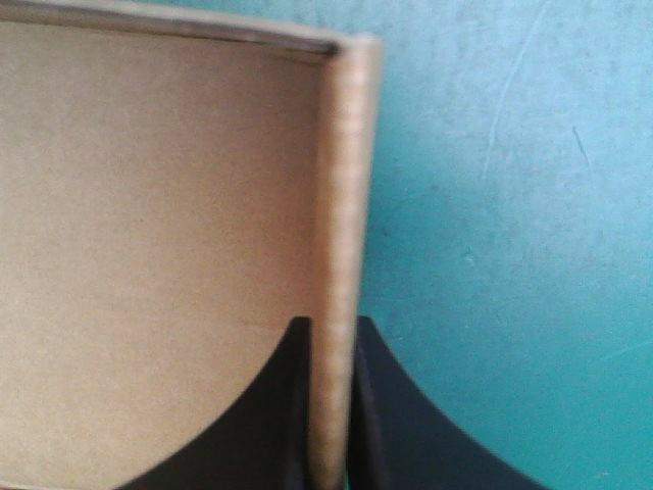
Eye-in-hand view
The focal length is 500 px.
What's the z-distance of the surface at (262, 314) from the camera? 17.0 centimetres.
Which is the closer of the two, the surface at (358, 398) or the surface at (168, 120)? The surface at (358, 398).
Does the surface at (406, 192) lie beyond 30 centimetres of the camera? No.
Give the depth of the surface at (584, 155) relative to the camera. 15.2 centimetres.
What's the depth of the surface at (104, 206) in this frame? 16.2 centimetres.
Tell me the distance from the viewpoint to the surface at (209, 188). 15.8 centimetres.
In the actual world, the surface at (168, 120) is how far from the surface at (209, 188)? 2.3 centimetres.
